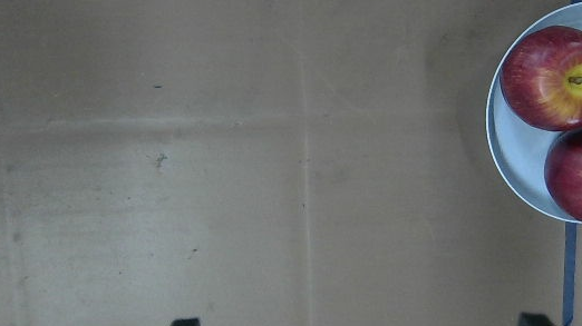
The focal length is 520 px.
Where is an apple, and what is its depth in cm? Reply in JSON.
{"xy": [559, 69], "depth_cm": 36.7}
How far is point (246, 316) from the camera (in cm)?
45.0
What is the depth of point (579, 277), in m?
0.458
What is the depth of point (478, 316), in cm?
45.8
